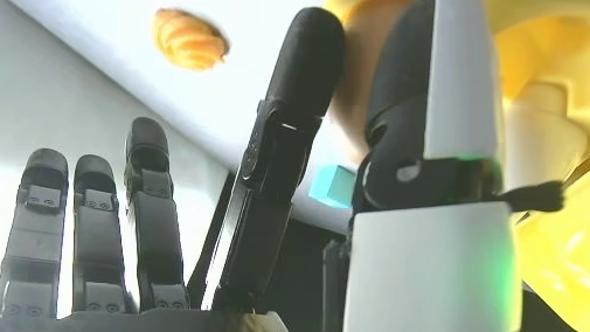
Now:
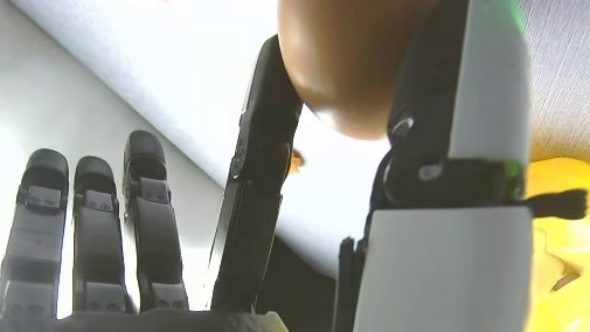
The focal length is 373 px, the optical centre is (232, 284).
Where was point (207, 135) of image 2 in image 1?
[110, 31]
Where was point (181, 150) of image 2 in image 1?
[93, 65]
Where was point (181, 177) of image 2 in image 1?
[101, 102]
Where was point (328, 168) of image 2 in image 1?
[262, 53]
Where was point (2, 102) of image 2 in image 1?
out of view
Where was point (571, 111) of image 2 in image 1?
out of view
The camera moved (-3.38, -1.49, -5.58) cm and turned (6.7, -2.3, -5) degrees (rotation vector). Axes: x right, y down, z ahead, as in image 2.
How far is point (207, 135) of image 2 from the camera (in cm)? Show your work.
In image 1: (110, 31)
Lens distortion: too large to triangulate
Depth ≈ 30.3 cm
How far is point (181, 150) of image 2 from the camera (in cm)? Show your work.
In image 1: (93, 65)
Lens distortion: too large to triangulate
Depth ≈ 36.7 cm
